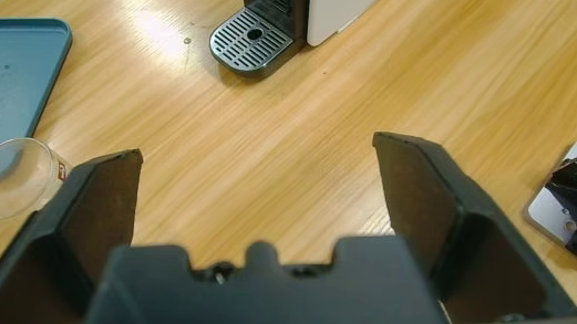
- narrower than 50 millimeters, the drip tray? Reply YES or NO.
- NO.
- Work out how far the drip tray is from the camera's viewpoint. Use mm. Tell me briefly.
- Around 383 millimeters.
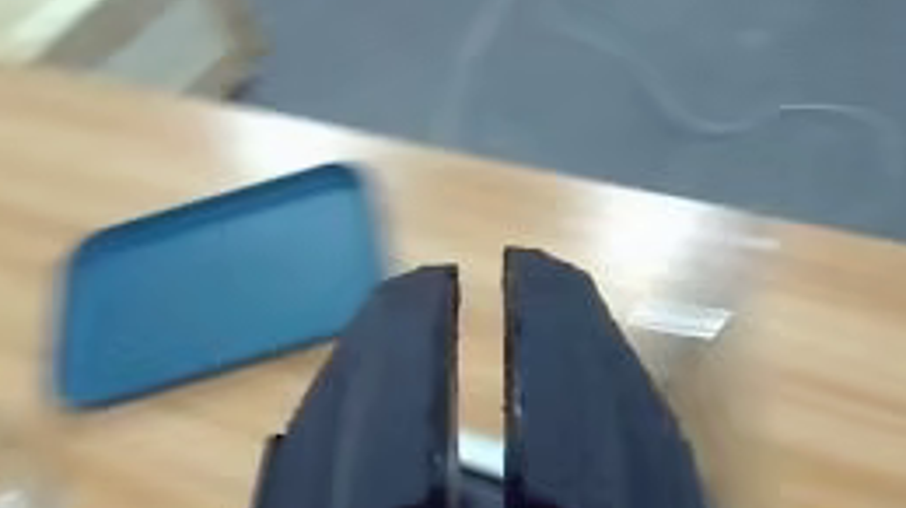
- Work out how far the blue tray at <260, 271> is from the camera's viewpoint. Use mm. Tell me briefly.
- Around 717 millimeters.
